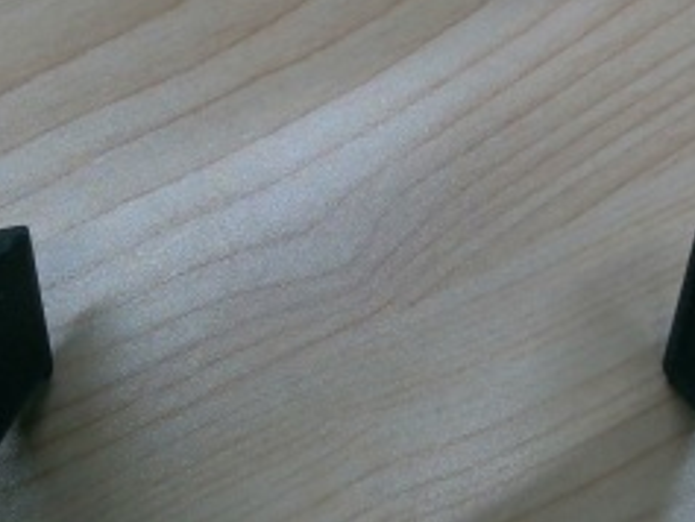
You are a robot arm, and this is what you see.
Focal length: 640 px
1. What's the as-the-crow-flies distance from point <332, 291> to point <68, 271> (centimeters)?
4.2 centimeters
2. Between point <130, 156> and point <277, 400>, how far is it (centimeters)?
4.9 centimeters
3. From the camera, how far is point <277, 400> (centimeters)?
9.2 centimeters
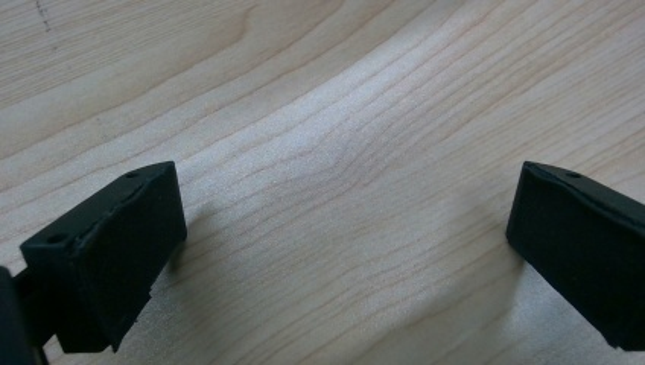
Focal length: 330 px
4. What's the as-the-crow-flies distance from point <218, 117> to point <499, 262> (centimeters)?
9.7 centimeters
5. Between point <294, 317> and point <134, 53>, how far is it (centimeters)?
10.7 centimeters
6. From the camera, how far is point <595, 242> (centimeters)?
6.3 centimeters
